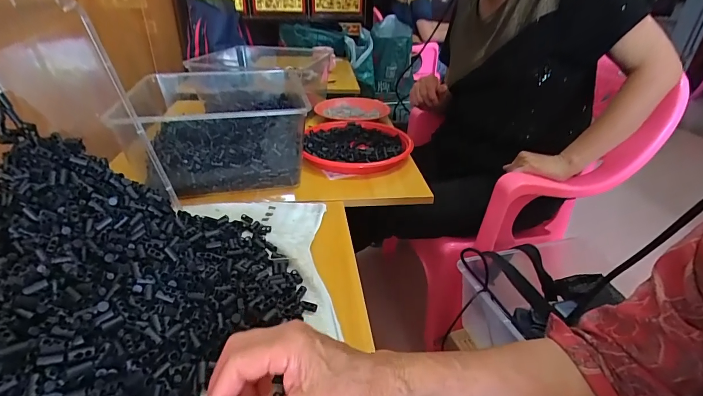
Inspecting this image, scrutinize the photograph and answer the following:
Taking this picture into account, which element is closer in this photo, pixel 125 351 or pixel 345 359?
pixel 345 359

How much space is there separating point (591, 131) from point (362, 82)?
120.1 cm

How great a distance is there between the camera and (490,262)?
0.725 m

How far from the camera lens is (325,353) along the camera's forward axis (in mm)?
264

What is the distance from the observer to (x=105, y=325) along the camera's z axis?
32.7cm

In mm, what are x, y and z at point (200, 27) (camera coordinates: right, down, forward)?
(-460, -519, 1135)

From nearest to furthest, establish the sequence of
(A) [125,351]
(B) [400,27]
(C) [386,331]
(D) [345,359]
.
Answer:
(D) [345,359] < (A) [125,351] < (C) [386,331] < (B) [400,27]

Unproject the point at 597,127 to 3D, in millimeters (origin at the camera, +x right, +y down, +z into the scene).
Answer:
(460, -132, 697)

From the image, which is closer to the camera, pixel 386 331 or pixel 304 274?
pixel 304 274

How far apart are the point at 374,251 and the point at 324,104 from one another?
43.8cm

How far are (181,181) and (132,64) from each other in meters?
1.079

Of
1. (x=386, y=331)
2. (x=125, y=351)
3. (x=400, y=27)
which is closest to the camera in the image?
(x=125, y=351)

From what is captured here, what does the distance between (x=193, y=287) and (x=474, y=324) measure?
0.526 meters

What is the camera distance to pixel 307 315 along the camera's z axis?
1.329 feet

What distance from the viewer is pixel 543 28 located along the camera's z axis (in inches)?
28.50

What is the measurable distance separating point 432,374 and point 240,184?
44.5 centimetres

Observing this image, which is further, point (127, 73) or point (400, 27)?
point (400, 27)

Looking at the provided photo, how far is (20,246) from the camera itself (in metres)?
0.384

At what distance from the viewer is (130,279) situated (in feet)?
1.233

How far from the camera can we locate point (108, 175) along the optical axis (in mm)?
447

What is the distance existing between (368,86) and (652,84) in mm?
1282

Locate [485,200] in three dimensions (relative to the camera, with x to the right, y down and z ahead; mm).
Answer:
(290, 6, 803)

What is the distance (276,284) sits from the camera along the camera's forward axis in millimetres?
433
